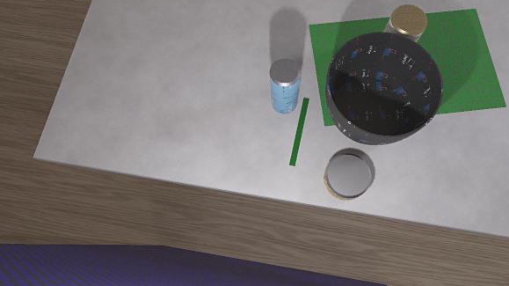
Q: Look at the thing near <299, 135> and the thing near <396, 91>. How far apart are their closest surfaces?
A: About 4.4 centimeters
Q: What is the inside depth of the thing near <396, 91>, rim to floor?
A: About 12.0 centimeters
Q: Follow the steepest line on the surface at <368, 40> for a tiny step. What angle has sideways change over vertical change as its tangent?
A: About 3°
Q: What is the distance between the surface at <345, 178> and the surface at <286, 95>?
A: About 18.5 centimeters
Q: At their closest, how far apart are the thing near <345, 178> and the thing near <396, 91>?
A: About 2.3 centimeters
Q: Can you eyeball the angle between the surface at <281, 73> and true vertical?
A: About 90°
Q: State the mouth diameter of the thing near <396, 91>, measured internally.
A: About 19.1 centimeters
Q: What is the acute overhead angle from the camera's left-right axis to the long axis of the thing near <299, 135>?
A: About 76°
